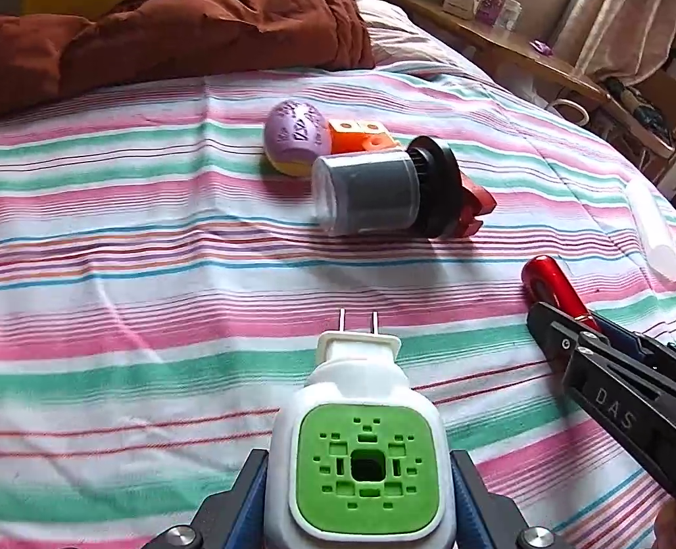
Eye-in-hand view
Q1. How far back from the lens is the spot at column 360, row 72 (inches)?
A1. 15.3 inches

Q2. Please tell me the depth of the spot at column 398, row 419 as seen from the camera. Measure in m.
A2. 0.097 metres

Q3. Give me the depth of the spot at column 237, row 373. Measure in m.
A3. 0.145 metres

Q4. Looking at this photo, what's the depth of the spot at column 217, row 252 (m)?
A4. 0.184 metres

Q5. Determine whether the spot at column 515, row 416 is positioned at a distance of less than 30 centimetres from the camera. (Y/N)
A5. Y

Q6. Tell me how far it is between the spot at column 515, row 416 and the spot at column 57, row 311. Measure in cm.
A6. 20.8 centimetres

